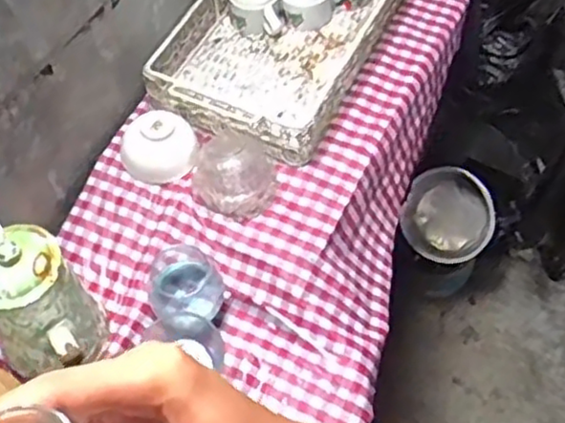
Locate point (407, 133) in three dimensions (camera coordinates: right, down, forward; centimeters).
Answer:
(18.6, -11.9, 104.2)

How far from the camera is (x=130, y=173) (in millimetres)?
934

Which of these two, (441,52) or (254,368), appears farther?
(441,52)

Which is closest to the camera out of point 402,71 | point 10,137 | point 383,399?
point 10,137

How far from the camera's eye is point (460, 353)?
1.62m

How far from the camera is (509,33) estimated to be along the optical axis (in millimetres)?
1232

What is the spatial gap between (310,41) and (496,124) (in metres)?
0.50

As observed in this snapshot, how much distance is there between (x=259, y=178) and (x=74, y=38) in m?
0.30

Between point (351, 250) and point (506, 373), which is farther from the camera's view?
point (506, 373)

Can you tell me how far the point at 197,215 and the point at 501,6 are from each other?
26.47 inches

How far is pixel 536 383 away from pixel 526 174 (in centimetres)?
53.7

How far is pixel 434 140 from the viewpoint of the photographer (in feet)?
4.98

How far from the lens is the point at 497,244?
1555 mm

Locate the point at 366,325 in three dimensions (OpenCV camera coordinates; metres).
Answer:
(0.105, 0.144, 0.882)

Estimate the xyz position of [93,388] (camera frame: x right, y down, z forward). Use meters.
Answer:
(-0.070, 0.065, 0.245)

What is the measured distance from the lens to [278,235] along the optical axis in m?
0.88

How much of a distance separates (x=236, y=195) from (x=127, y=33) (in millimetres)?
281

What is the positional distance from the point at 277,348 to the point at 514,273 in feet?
3.61

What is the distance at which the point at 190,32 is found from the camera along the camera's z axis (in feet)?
3.43

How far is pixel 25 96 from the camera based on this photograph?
0.77 meters

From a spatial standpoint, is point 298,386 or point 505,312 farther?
point 505,312

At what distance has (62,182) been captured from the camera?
0.92 meters

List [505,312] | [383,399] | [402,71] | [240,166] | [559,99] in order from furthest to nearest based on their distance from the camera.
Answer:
[505,312]
[383,399]
[559,99]
[402,71]
[240,166]
